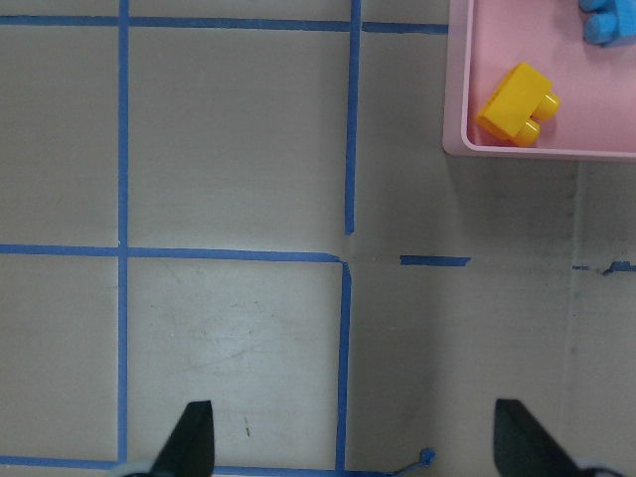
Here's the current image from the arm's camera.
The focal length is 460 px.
<question>distance camera the yellow block @ (517, 104)
Tell me briefly.</question>
<answer>It's about 442 mm away.</answer>
<question>Please verify whether the lens is less than 300 mm from the surface at (579, 290).</question>
<answer>nope</answer>
<question>Could you work out the distance between the yellow block @ (517, 104) and the surface at (220, 329)? Tell me briefly.</question>
<answer>It comes to 379 mm.</answer>
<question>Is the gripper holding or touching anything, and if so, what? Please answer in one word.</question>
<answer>Nothing</answer>
<question>Please give distance of the surface at (82, 304) from the surface at (579, 290). Tell me briefly.</question>
<answer>Estimated: 534 mm.</answer>
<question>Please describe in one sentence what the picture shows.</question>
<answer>The picture shows a pale surface marked with a grid of blue lines, a pink container holding a yellow block and a blue item at the upper right, and dark gripper fingers at the lower edge.</answer>
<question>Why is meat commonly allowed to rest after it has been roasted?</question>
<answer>Resting allows the juices to redistribute, so the meat remains moist when it is carved.</answer>
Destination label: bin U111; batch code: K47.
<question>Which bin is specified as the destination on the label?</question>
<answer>Bin U111</answer>
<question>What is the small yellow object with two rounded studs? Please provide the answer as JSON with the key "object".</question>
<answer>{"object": "toy building block"}</answer>
